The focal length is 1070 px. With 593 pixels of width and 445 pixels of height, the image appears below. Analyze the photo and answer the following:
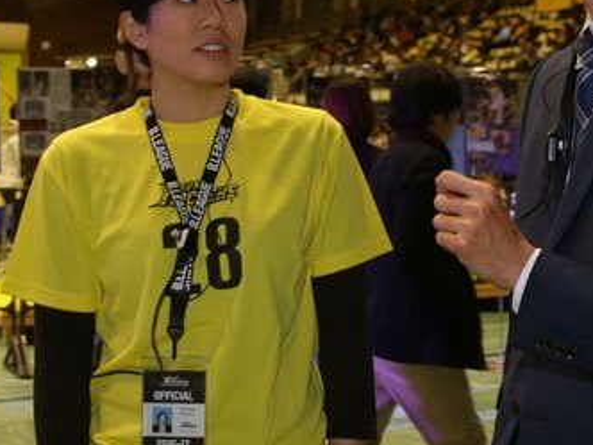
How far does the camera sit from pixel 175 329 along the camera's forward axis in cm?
163

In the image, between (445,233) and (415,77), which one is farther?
(415,77)

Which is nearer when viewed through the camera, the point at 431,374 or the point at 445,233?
the point at 445,233

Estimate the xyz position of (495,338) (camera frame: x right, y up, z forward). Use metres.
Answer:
(1.54, -0.90, 8.18)

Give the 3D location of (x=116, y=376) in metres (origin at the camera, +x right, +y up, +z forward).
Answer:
(-0.28, -0.24, 1.72)

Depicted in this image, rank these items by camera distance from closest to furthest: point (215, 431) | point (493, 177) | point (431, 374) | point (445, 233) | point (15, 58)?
1. point (445, 233)
2. point (215, 431)
3. point (431, 374)
4. point (493, 177)
5. point (15, 58)

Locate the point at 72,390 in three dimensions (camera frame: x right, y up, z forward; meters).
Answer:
(-0.34, -0.26, 1.71)

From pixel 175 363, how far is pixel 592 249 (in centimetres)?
68

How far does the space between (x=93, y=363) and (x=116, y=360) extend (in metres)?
0.13

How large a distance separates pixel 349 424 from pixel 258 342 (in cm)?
22

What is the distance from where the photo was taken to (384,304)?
3585 mm

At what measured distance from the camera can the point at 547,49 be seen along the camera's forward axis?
17689 millimetres

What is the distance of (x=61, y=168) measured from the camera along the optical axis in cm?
172

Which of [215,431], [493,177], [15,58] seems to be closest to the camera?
[215,431]

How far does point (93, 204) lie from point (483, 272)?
69cm

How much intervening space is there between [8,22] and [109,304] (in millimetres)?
30464

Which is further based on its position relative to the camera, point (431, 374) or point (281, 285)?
point (431, 374)

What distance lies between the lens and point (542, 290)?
1.24 m

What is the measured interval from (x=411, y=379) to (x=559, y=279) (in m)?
2.39

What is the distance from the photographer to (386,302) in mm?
3582

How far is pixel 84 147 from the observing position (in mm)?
1741

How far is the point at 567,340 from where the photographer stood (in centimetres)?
124

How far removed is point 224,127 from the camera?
1751 millimetres
